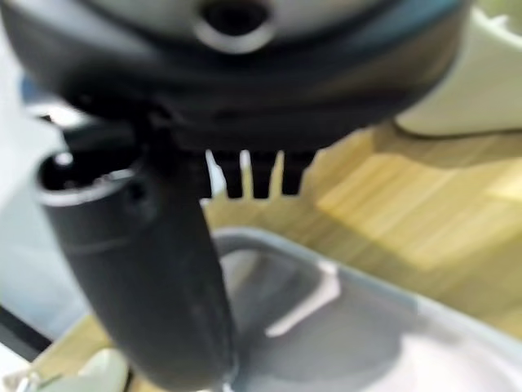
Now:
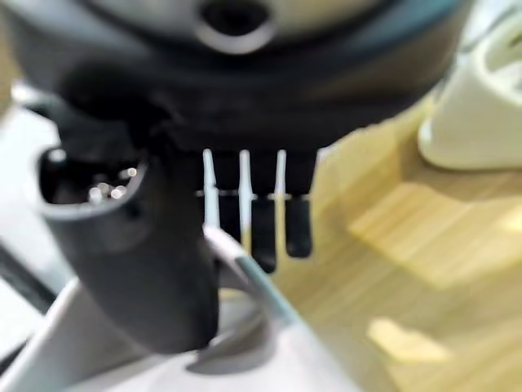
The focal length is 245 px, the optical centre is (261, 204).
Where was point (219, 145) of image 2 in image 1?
on the gripper
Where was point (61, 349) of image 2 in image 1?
out of view
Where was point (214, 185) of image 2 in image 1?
hidden
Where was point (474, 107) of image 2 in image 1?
[463, 57]
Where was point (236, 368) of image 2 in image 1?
out of view
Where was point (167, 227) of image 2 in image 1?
on the gripper
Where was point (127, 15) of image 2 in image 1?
on the gripper
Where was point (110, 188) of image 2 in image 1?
moved
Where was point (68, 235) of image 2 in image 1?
on the gripper
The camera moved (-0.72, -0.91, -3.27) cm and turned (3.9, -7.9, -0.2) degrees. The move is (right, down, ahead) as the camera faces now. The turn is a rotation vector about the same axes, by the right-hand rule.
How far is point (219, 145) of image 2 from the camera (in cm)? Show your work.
In image 1: it moves with the camera, so can't triangulate
Depth by eye ≈ 6.4 cm
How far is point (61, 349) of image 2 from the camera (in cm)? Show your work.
In image 1: out of view, so can't triangulate
Depth by eye ≈ 8.6 cm
